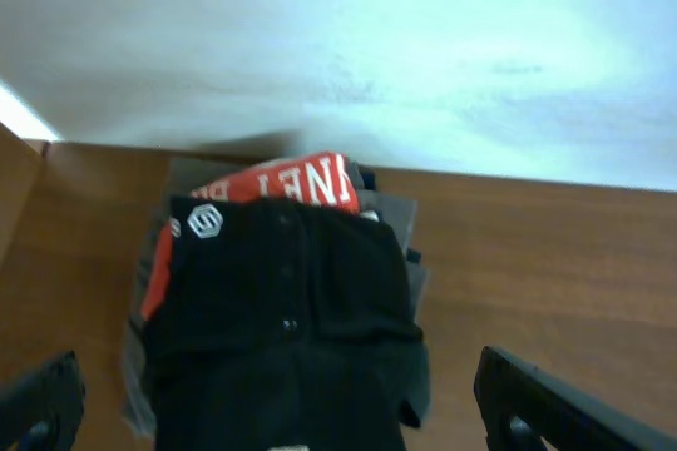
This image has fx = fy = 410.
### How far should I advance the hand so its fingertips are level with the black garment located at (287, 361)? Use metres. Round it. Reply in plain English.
To be level with the black garment located at (287, 361), the gripper must still advance 0.13m.

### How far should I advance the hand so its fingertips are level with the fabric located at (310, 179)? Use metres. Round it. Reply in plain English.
To be level with the fabric located at (310, 179), the gripper must still advance 0.27m.

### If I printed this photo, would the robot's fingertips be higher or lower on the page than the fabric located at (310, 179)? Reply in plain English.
The robot's fingertips are lower in the photo.

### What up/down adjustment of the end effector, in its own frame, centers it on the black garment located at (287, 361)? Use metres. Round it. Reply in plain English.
The TCP, moving up or down in the gripper frame to center on the black garment located at (287, 361), needs to go 0.13m down.

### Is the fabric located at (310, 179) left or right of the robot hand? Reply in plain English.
The side of the gripper that the fabric located at (310, 179) is on is the right.

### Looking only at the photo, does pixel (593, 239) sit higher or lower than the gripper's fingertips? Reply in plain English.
Pixel (593, 239) is higher in the photo.

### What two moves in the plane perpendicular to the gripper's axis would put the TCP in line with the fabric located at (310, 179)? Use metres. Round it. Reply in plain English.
The sideways and vertical offset from the gripper's axis to the fabric located at (310, 179) is 0.02m right and 0.05m down.

